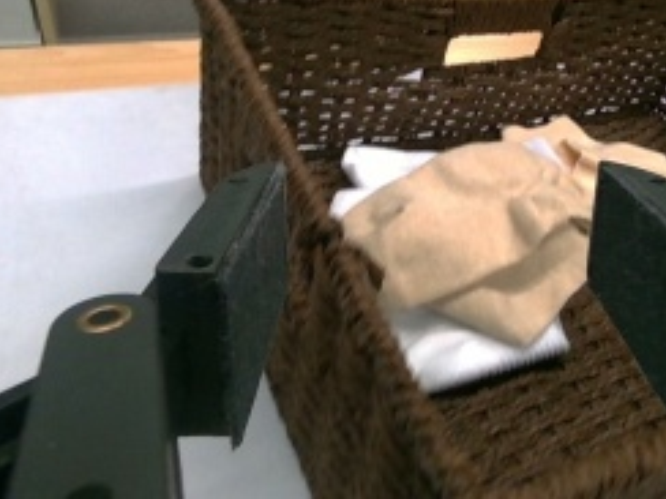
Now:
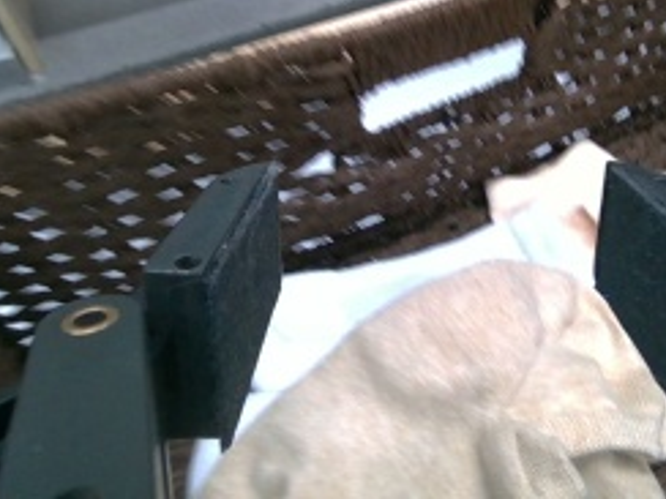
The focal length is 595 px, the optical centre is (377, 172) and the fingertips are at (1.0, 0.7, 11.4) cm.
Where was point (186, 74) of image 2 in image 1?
out of view
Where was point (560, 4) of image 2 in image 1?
[567, 14]
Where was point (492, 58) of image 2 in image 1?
[523, 38]
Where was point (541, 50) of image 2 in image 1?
[551, 42]
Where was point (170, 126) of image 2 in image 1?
[353, 19]
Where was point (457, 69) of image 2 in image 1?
[502, 39]
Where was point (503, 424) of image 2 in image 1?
[522, 197]
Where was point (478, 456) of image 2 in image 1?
[508, 210]
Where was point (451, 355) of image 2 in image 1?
[493, 170]
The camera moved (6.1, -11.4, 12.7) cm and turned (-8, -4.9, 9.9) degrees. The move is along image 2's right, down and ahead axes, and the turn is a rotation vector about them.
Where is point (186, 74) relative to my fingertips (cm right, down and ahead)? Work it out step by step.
Match in image 1: out of view, so can't triangulate
Depth by eye ≈ 18.1 cm
Right of the camera = (x - centre x) × depth / focal length = (186 - 377) × 18.1 / 595 = -5.8 cm
Down from the camera = (y - centre y) × depth / focal length = (74 - 172) × 18.1 / 595 = -3.0 cm
From the fingertips = (right, down, depth) - fingertips = (-5.8, -3.0, 18.1) - (1.0, 0.7, 11.4) = (-6.8, -3.7, 6.7) cm
Between the fingers? no
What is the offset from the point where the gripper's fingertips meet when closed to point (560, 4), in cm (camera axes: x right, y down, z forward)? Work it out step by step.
Match in image 1: (567, 14)
Lens distortion: small
With the camera's turn undone = (567, 14) rotated by (8, 4.9, -9.9) degrees = (596, -124)
Parallax in y = -124 - 4 = -128 px
Pixels from centre = -124 - 172 = -296 px
Depth = (focal length × move down - pixels from centre × move ahead) / parallax = (595 × (-11.4) - (-296) × 12.7) / (-128) = (-6783 - (-3759.2)) / (-128) = -3023.8 / (-128) = 23.6 cm
Right of the camera = (x - centre x) × depth / focal length = (560 - 377) × 23.6 / 595 = 7.3 cm
Down from the camera = (y - centre y) × depth / focal length = (4 - 172) × 23.6 / 595 = -6.7 cm
From the fingertips = (right, down, depth) - fingertips = (7.3, -6.7, 23.6) - (1.0, 0.7, 11.4) = (6.3, -7.4, 12.2) cm
Between the fingers? no
